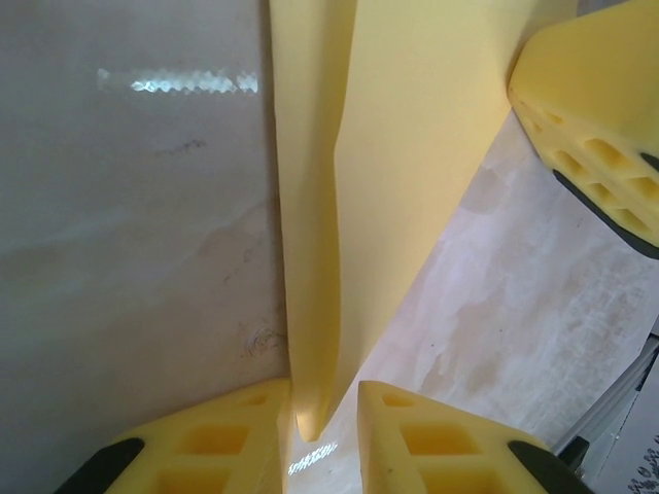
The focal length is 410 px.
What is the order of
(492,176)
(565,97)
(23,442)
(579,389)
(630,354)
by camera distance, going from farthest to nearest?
(630,354) → (579,389) → (492,176) → (565,97) → (23,442)

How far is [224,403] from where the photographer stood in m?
0.076

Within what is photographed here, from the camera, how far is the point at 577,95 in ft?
0.271

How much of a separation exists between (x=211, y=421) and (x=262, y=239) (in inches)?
1.30

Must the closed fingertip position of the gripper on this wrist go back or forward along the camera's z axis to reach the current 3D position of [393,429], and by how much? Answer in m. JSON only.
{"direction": "back", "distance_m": 0.027}

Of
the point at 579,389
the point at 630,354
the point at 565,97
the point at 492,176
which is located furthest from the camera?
the point at 630,354

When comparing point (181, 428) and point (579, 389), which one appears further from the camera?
point (579, 389)

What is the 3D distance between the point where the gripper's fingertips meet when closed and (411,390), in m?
0.049

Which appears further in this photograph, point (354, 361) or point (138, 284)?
point (354, 361)

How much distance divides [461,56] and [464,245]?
0.054 meters

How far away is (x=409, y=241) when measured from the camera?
97 millimetres

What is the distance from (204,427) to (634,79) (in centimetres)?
9.9

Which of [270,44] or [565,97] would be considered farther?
[565,97]

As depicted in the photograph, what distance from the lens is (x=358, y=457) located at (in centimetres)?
12.7

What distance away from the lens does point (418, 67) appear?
0.257 feet

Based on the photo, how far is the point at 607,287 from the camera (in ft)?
0.778

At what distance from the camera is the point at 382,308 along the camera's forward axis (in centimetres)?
10.0

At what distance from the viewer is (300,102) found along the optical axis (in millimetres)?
66

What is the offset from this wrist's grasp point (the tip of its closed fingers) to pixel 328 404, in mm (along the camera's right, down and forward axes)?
(1, 2, 2)

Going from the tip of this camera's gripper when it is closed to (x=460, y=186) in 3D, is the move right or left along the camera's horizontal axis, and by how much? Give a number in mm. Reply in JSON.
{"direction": "right", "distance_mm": 34}

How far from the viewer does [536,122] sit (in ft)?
0.339

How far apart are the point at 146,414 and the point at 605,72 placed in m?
0.107

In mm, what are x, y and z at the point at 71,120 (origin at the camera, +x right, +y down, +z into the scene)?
(-31, -16, 50)

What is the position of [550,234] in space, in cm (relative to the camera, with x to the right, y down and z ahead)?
(8.8, -0.6, 15.5)

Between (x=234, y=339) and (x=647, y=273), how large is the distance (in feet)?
1.089

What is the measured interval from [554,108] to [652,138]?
0.021 metres

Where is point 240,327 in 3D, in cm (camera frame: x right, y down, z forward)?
(-1.6, 1.5, 7.9)
